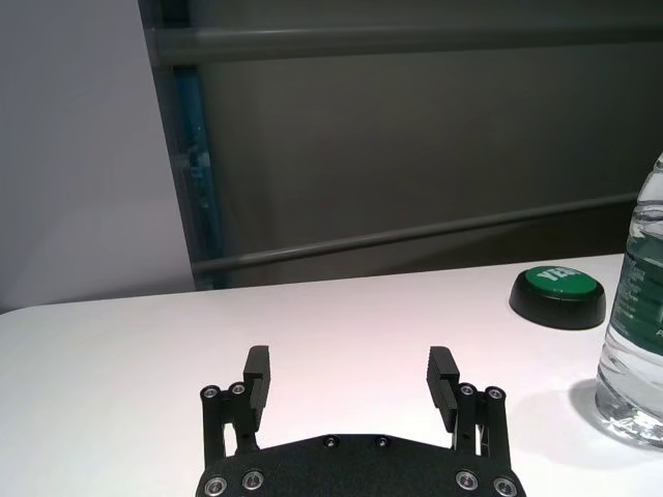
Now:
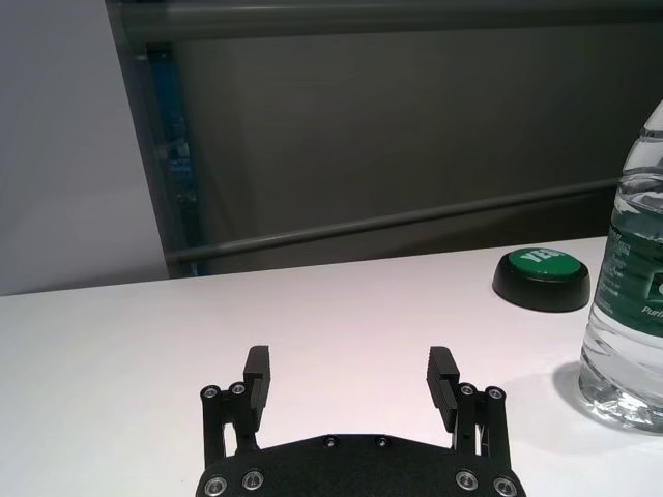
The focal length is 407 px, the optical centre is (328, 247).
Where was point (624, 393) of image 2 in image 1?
[639, 412]
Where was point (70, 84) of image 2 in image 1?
[110, 107]
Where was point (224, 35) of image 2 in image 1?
[249, 57]
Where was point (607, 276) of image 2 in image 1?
[622, 300]
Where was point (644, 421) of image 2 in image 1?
[659, 439]
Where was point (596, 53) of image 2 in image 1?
[611, 69]
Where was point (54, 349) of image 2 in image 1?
[92, 357]
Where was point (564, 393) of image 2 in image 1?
[580, 410]
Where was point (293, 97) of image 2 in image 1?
[312, 113]
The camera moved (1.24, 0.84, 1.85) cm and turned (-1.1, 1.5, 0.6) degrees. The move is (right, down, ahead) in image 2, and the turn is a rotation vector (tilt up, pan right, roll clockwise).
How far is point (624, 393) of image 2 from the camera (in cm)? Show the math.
Match in image 1: (639, 412)
Lens distortion: small
Corrected for the turn = (639, 412) rotated by (1.1, -1.5, -0.6) degrees = (622, 397)
Parallax in y = 397 - 393 = 4 px, too small to triangulate
Depth by eye ≈ 24.5 cm
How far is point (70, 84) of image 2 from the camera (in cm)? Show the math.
Match in image 1: (110, 107)
Lens distortion: small
Corrected for the turn = (110, 107) rotated by (1.1, -1.5, -0.6) degrees = (93, 98)
Parallax in x = 93 - 70 = 23 px
Pixels from centre = 93 - 328 = -235 px
Depth = (focal length * move right - pixels from centre * move ahead) / parallax = (407 * 1.24 - (-235) * 1.85) / 23 = (504.68 - (-434.75)) / 23 = 939.43 / 23 = 40.8 cm
